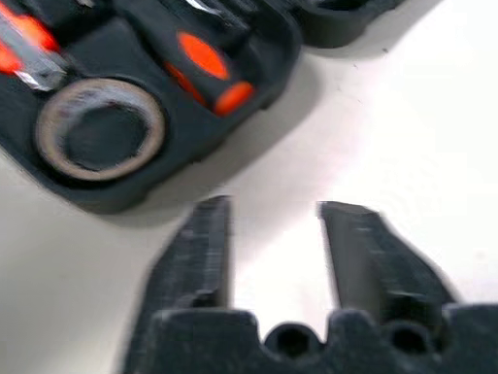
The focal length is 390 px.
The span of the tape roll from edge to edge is 5.8 centimeters.
